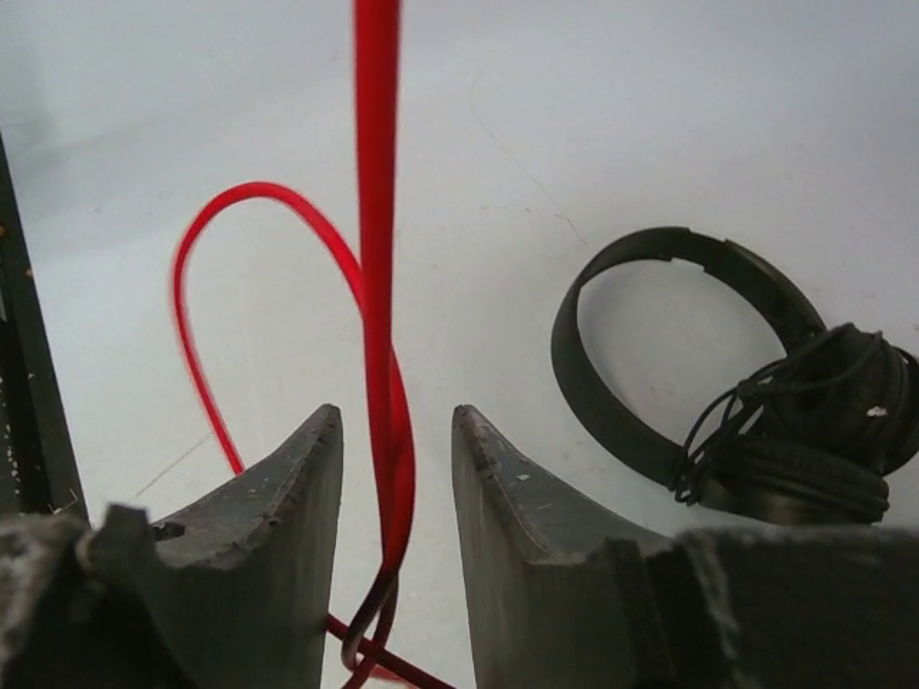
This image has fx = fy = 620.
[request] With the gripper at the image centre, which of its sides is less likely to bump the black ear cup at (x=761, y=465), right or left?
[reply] Left.
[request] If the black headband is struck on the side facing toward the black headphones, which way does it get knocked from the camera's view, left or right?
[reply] Left.
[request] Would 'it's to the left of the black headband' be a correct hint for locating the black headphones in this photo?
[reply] No.
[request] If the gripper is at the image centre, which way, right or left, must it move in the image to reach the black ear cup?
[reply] Right.
